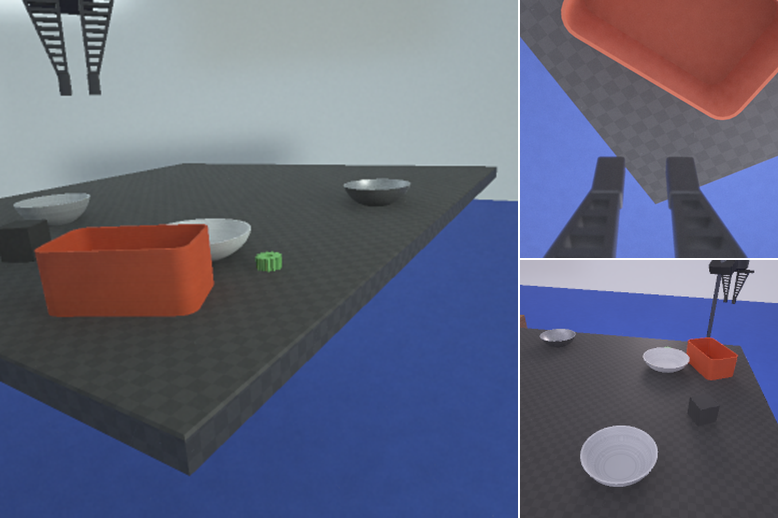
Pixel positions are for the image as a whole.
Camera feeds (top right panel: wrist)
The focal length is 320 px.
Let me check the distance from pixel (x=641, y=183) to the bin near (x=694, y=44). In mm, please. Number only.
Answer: 180
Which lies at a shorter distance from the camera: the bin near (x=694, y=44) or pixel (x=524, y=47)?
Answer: bin near (x=694, y=44)
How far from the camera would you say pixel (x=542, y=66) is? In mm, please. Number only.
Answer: 1168
